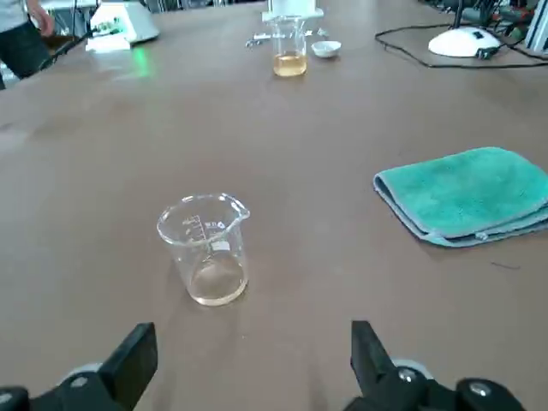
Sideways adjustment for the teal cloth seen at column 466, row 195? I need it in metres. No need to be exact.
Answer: right: 0.19 m
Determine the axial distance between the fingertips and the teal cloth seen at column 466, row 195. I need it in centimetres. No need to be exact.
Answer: 17 cm
